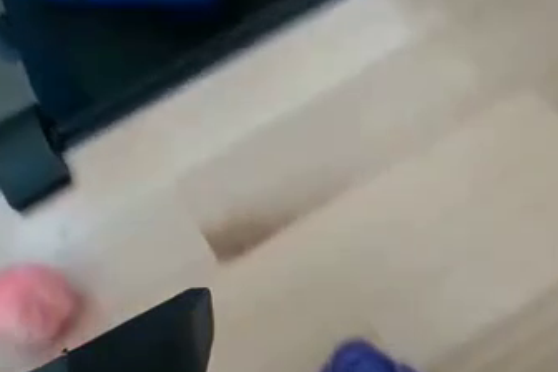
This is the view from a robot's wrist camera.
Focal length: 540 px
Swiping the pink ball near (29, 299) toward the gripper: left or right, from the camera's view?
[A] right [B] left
[A] right
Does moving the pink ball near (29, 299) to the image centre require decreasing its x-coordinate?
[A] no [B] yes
[A] no
